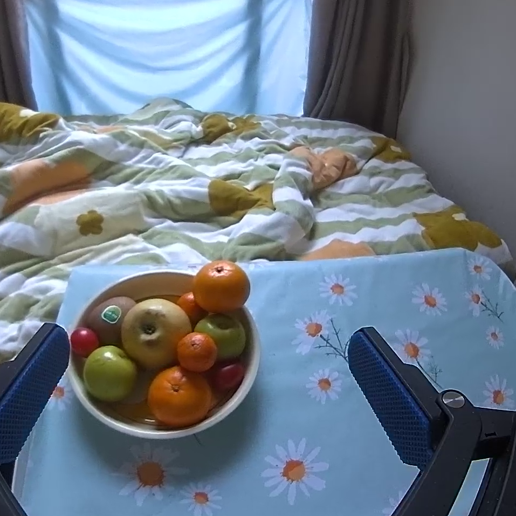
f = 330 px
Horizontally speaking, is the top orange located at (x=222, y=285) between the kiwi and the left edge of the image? no
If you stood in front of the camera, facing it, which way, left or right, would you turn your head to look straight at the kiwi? right
